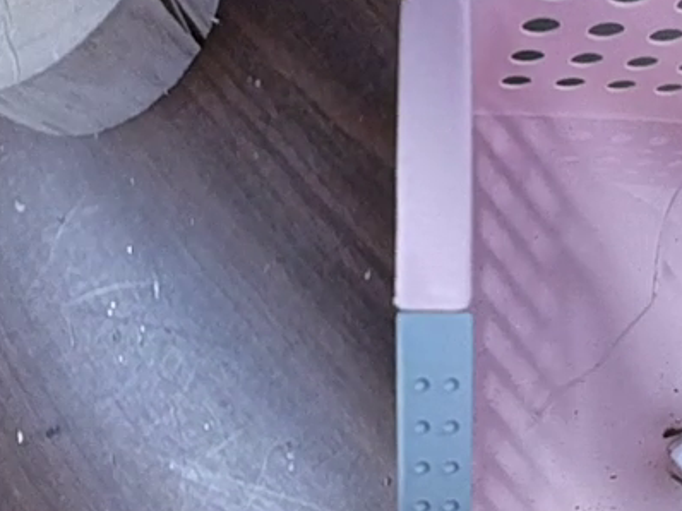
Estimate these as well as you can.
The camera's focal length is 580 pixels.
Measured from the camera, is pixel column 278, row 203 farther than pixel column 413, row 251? Yes
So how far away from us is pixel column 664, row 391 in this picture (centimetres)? 15.2
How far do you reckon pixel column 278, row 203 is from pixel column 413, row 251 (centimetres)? 9.3
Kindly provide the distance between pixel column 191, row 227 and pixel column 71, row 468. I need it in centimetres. 9.3
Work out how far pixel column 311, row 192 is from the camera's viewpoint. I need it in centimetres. 17.0
